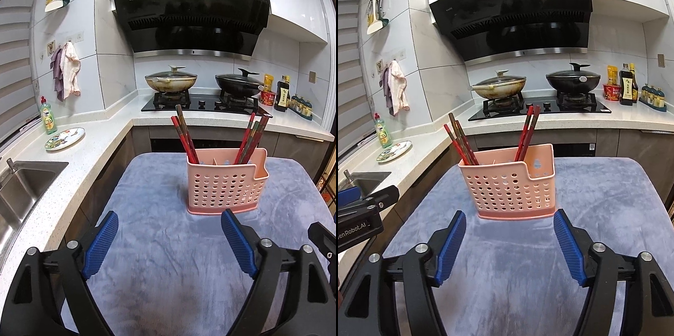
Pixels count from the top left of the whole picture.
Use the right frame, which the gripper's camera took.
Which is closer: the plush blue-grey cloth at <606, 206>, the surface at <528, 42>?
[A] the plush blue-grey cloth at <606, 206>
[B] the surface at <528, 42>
A
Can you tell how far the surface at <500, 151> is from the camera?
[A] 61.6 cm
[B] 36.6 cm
B
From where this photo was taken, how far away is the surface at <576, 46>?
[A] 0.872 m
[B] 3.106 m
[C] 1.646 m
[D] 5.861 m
A
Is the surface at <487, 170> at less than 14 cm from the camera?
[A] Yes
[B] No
B
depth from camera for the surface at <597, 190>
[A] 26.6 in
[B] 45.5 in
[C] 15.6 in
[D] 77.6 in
C
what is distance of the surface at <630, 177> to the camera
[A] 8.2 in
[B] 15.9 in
B
